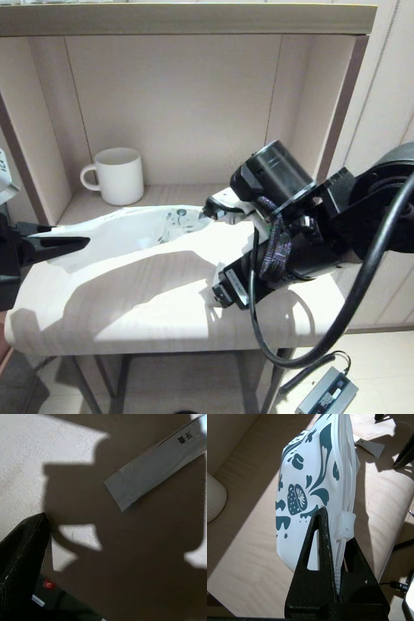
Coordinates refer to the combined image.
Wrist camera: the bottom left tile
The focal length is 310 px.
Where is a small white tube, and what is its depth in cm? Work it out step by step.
Pixel: (192, 440)
Edge pixels: (184, 425), (203, 452)
Span in the image = sqrt((203 - 184)^2 + (452 - 425)^2) = 33 px
Actual span ≈ 1.2 cm
Depth = focal length * actual span / span in the image = 310 * 1.2 / 33 = 11.3 cm
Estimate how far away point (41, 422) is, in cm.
12.5
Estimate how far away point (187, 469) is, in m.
0.129
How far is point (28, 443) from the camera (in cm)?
12.7
